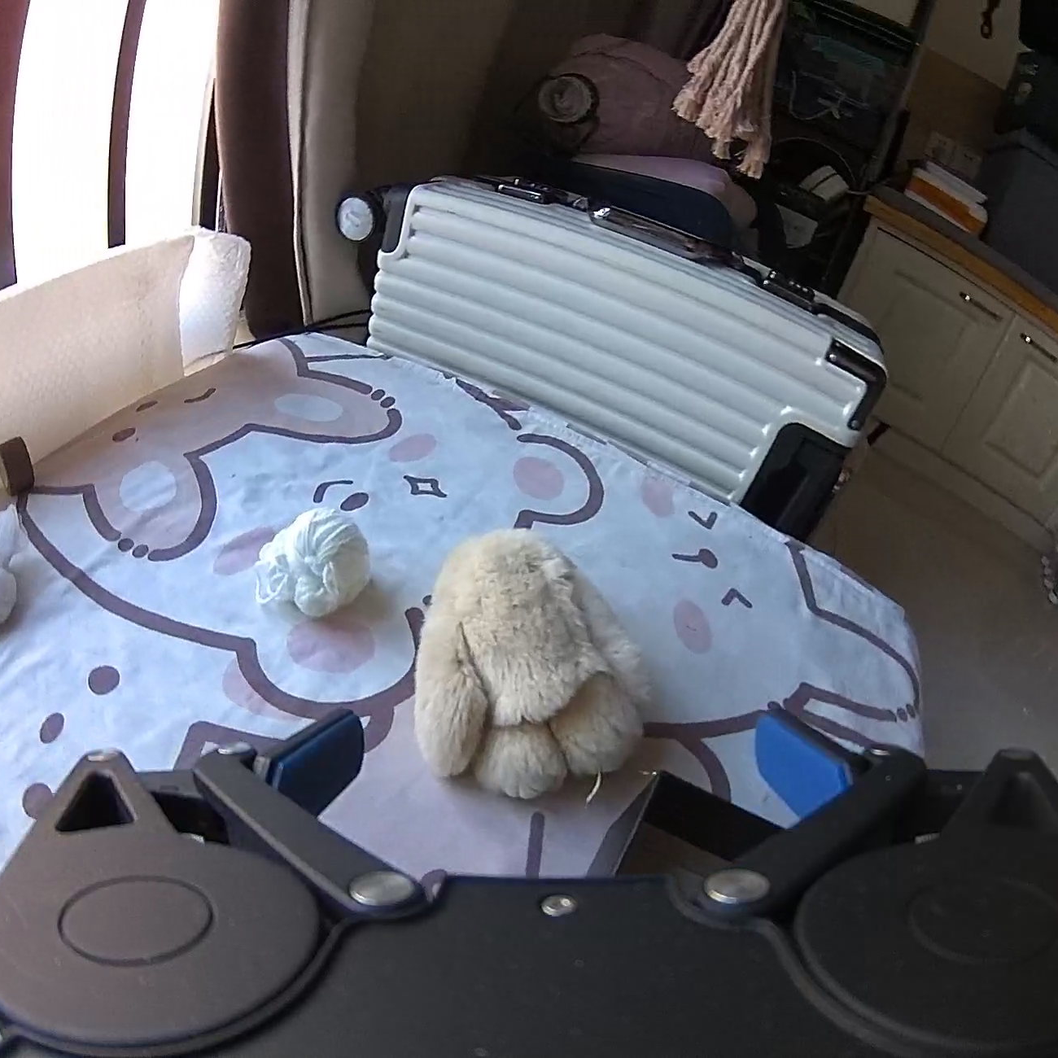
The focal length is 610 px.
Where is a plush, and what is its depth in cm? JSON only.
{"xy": [531, 681], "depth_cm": 27.7}
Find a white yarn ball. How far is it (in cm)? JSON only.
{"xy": [314, 563], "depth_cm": 31.9}
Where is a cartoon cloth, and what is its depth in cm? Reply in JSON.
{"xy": [137, 640], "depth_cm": 29.2}
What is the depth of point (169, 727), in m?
0.263
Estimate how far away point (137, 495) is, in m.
0.374
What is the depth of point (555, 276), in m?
0.488
